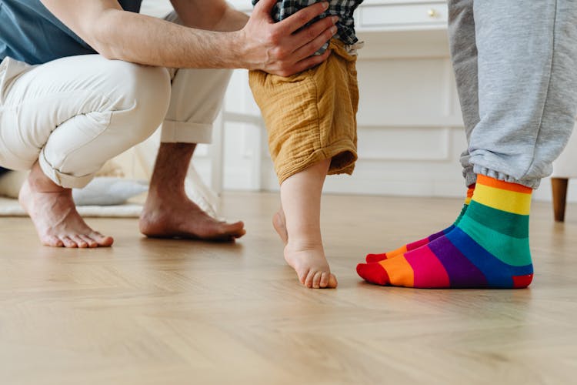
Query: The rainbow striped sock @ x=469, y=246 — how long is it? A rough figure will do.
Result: about 0.2 metres
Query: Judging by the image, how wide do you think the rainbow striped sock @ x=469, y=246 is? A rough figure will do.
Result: about 0.1 metres
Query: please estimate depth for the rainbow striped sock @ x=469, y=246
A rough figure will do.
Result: about 1.5 metres
